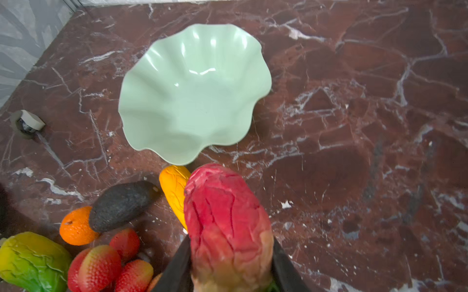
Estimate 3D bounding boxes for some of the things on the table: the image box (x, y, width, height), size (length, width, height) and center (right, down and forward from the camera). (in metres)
dark green avocado: [89, 181, 69, 52]; [0.086, 0.045, 0.049]; [-0.147, 0.078, 0.228] m
light green bowl: [118, 24, 154, 141]; [0.218, 0.216, 0.062]; [-0.061, -0.077, 0.267] m

